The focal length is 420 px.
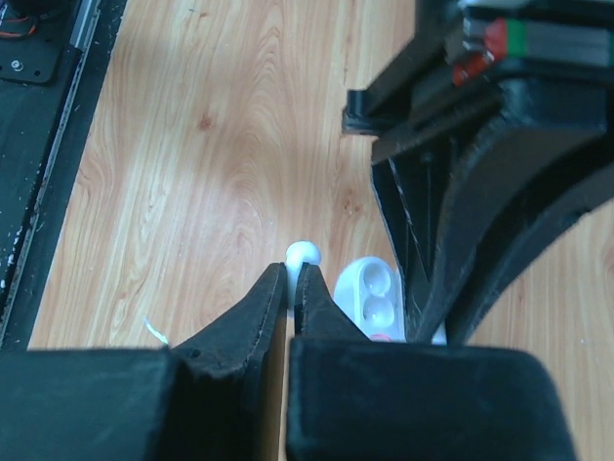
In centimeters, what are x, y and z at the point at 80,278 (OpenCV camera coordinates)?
(-21.2, 4.5, 38.9)

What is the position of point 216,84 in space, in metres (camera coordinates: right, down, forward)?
(-0.096, -0.154, 0.439)

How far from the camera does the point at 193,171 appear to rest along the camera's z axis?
41.6 cm

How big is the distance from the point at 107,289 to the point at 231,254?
119mm

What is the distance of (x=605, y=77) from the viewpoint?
0.086 m

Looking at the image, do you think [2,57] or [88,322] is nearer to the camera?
[88,322]

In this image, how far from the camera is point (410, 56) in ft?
0.394

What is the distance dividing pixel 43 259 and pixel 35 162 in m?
0.100

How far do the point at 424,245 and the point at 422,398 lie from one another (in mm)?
130

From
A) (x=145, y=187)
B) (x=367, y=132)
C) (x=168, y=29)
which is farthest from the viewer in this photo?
(x=168, y=29)

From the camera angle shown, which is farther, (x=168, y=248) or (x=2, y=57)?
(x=2, y=57)

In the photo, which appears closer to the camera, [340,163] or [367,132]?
[367,132]

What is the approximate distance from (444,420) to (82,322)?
41.7 centimetres

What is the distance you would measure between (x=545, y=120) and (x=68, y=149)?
450 millimetres

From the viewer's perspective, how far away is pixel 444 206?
12.2 cm

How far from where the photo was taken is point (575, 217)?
0.128m

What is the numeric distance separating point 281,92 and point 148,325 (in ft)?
0.874

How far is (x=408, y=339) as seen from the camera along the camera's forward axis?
0.574 ft

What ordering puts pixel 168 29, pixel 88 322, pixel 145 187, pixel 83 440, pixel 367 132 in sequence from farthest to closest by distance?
pixel 168 29, pixel 145 187, pixel 88 322, pixel 367 132, pixel 83 440

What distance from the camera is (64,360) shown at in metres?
0.034

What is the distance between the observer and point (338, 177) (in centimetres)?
41.8

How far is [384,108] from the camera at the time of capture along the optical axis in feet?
0.503

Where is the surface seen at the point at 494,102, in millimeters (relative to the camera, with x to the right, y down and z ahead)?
(41, -28, 91)
